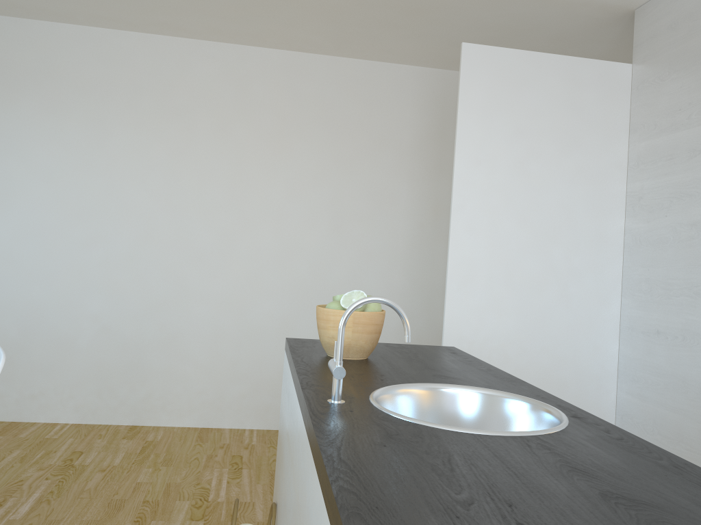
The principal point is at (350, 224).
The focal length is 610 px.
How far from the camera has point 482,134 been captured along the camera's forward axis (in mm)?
3141

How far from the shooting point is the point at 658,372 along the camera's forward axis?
288 cm

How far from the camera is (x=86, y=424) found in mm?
4062

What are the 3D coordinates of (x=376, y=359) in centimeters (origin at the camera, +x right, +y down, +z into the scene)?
(7, 39, 177)

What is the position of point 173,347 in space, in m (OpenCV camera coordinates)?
(-1.22, 0.85, 4.17)

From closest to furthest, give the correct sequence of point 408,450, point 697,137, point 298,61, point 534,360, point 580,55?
point 408,450
point 697,137
point 534,360
point 580,55
point 298,61

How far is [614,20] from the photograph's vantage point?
3455 millimetres

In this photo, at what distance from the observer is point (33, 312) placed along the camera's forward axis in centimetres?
405

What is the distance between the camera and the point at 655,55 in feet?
10.1

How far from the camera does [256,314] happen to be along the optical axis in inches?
168

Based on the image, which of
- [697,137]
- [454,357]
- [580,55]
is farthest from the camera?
[580,55]

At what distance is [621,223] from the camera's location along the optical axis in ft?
10.6

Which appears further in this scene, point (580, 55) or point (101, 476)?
point (580, 55)

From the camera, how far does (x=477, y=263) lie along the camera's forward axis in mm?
3106

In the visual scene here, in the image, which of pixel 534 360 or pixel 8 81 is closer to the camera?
pixel 534 360

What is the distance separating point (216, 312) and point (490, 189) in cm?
214

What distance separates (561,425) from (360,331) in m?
0.68

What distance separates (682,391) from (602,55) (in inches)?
90.1

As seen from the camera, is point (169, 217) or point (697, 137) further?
point (169, 217)

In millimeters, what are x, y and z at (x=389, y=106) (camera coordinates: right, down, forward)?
(291, -868, 4473)

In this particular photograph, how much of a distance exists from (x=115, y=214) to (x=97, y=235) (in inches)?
7.1

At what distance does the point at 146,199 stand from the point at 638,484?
3834 mm

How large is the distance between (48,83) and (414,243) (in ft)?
9.10
